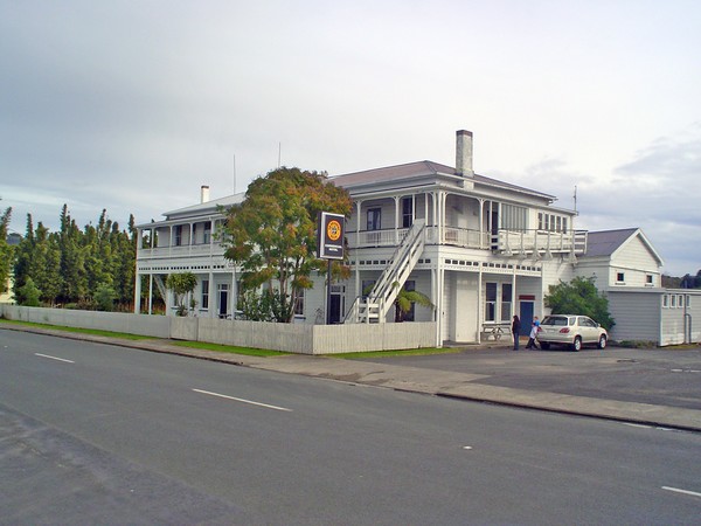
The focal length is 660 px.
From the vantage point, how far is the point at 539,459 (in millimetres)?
8641

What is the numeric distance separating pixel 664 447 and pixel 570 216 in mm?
30477

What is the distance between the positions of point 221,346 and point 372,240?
9.59m

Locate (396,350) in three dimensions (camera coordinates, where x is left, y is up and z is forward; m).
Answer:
(-1.86, -3.51, 26.50)

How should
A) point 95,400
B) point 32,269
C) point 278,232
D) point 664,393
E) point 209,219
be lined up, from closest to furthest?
1. point 95,400
2. point 664,393
3. point 278,232
4. point 209,219
5. point 32,269

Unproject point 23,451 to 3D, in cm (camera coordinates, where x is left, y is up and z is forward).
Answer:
(427, -247, 859)

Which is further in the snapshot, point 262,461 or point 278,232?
point 278,232

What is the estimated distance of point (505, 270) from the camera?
3219 centimetres

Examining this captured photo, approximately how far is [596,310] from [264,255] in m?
17.5

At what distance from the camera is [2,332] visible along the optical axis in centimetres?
3412

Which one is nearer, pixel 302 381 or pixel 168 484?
pixel 168 484

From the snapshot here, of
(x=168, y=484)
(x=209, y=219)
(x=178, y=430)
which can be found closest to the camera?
(x=168, y=484)

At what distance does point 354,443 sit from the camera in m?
9.34

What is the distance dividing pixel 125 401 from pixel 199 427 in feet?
9.70

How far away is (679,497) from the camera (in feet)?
23.0

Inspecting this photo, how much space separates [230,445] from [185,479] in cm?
171

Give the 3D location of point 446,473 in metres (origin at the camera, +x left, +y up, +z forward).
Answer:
(-1.13, -2.48, 7.72)

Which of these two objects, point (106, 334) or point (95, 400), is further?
point (106, 334)

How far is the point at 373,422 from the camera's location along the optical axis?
11195mm

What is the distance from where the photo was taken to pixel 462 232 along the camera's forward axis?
104ft

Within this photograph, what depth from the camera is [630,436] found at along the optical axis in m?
10.8

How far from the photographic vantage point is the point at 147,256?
47.7 m

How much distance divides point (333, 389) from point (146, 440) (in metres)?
6.98
